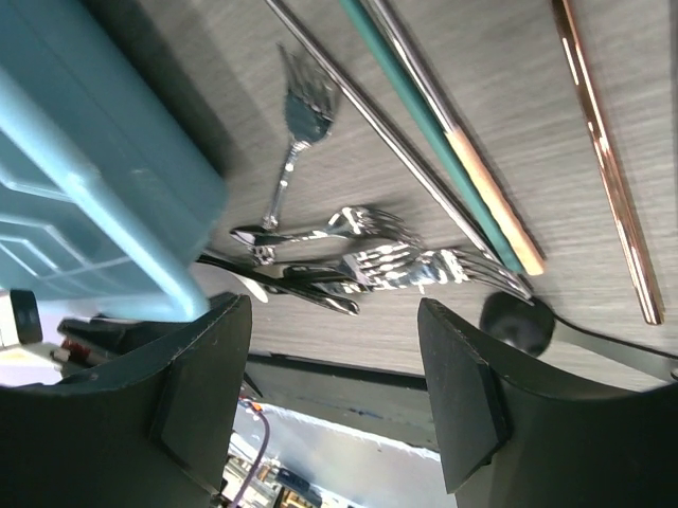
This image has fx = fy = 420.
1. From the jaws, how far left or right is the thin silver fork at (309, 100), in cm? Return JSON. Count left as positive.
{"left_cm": 1.2}
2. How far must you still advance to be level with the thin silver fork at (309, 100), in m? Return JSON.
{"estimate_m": 0.096}
